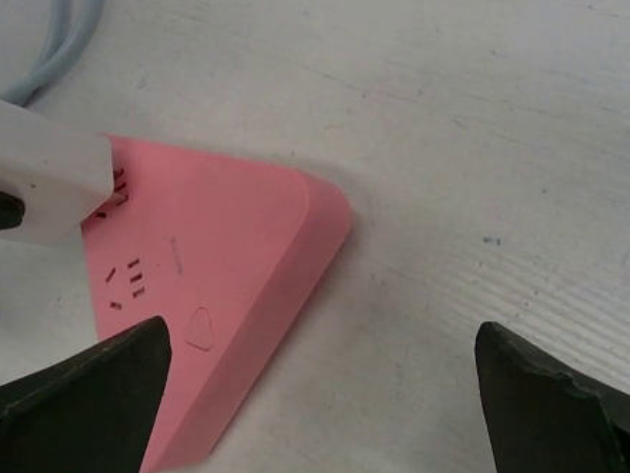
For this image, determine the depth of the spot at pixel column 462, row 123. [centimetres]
approx. 23.1 cm

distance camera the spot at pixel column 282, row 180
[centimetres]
approx. 19.9 cm

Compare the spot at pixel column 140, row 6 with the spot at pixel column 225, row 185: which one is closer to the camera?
the spot at pixel column 225, row 185

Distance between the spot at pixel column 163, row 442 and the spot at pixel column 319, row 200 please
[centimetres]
approx. 10.9 cm

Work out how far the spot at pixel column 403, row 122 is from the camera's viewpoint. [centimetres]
approx. 24.1 cm

